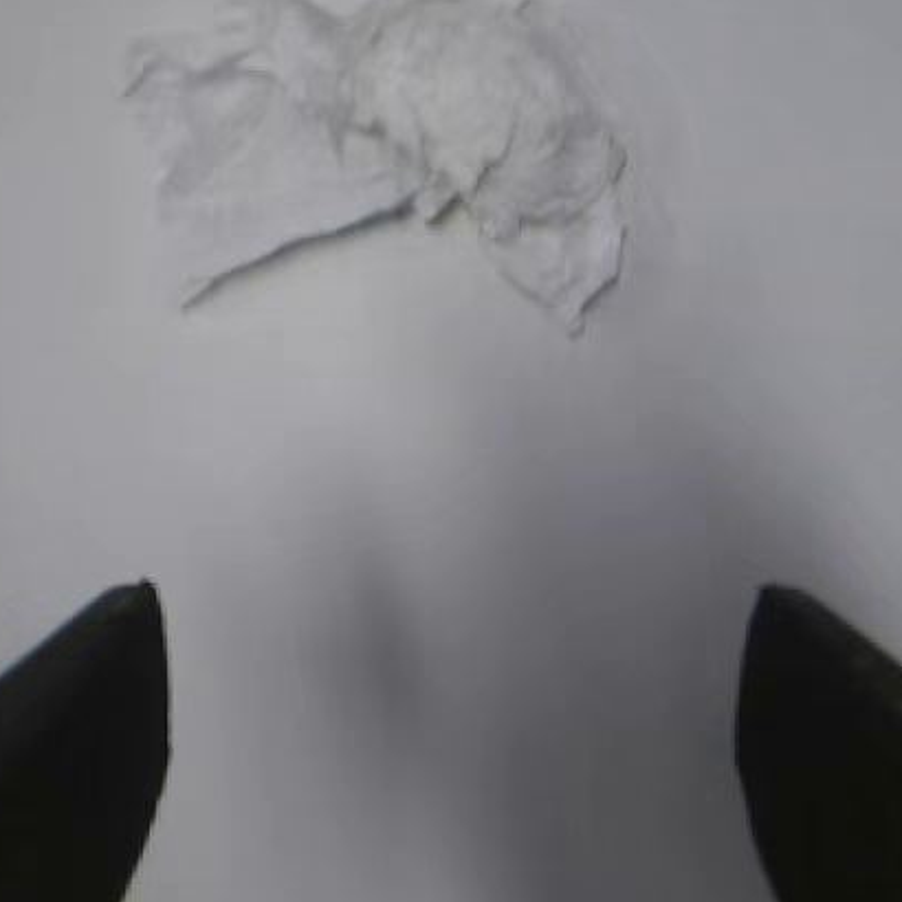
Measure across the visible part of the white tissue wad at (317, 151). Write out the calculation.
Real span ≈ 10.1 cm
Opposite edges: (153, 141), (621, 171)
Apparent span = √((621 − 153)² + (171 − 141)²) = 469 px
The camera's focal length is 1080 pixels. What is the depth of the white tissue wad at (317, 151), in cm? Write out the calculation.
Distance = focal length × real span ÷ apparent span = 1080 × 10.1 ÷ 469 = 23.3 cm
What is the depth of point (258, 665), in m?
0.232
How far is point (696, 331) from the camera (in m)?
0.230
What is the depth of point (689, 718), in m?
0.228
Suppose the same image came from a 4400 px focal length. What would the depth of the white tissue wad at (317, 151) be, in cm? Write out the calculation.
Distance = focal length × real span ÷ apparent span = 4400 × 10.1 ÷ 469 = 94.8 cm
